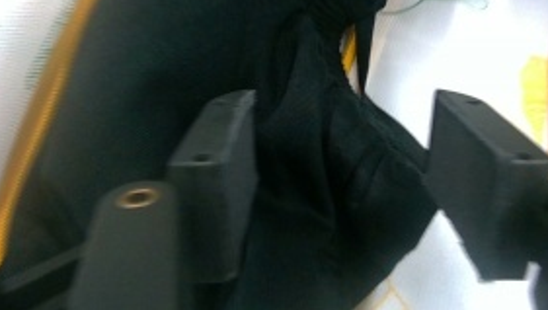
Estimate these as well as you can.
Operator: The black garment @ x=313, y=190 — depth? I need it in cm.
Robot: 12.3 cm.
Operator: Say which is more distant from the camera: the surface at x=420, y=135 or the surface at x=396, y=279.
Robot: The surface at x=420, y=135 is the farther one.
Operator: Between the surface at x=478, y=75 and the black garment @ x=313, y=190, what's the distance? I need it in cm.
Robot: Around 11.5 cm, point to point.
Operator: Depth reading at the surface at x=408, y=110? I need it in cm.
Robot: About 18.2 cm.
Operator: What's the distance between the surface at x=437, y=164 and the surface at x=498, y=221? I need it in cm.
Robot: About 2.4 cm, straight-line.
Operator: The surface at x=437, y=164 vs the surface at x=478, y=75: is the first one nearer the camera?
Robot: Yep.
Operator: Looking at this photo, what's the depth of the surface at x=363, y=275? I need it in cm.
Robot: The camera is 13.1 cm from the surface at x=363, y=275.
